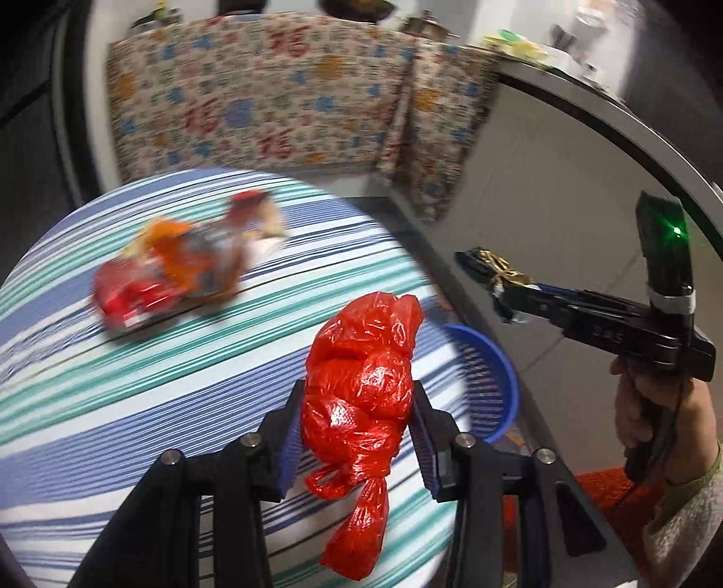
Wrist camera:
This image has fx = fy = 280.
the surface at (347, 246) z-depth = 0.31 m
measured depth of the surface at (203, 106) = 0.54 m
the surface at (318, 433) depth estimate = 0.09 m
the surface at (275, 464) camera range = 0.07 m
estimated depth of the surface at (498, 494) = 0.05 m
